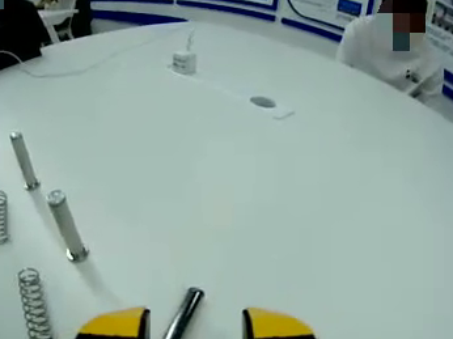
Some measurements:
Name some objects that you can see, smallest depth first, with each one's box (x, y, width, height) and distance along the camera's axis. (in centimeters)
1. metal pin: [47, 190, 42, 72]; 17.4 cm
2. metal pin: [10, 132, 29, 58]; 22.3 cm
3. white power adapter: [172, 30, 24, 45]; 45.8 cm

